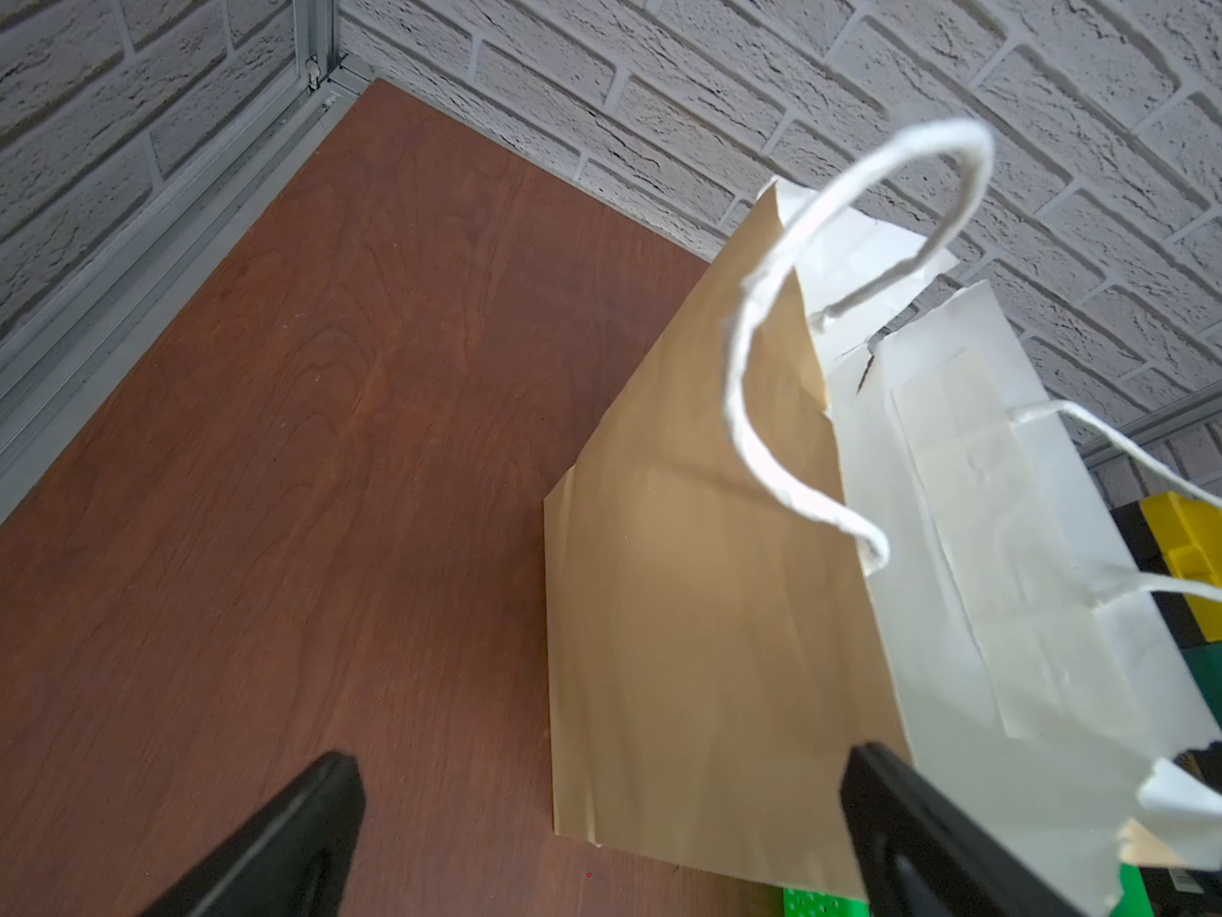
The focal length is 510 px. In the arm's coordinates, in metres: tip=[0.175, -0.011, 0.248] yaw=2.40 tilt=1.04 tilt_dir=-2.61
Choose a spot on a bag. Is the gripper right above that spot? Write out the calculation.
Bag: pixel (748, 647)
Where the gripper would land: (419, 766)
Offset right in the picture ≈ 0.069 m
Offset up in the picture ≈ 0.030 m
Picture right, in the arm's axes = (cos(yaw), sin(yaw)) = (cos(2.40), sin(2.40)) = (-0.737, 0.675)
Picture up, in the arm's axes = (-sin(yaw), cos(yaw)) = (-0.675, -0.737)
Move = offset right × picture right + offset up × picture up = 0.069 × (-0.737, 0.675) + 0.030 × (-0.675, -0.737) = (-0.071, 0.024) m
Goal = tip + move = (0.175, -0.011) + (-0.071, 0.024) = (0.104, 0.013) m
Length of the move = √((-0.071)² + 0.024²) = 0.075 m
Lined up (within 0.02 m)? 0.075 ≥ 0.02, so no
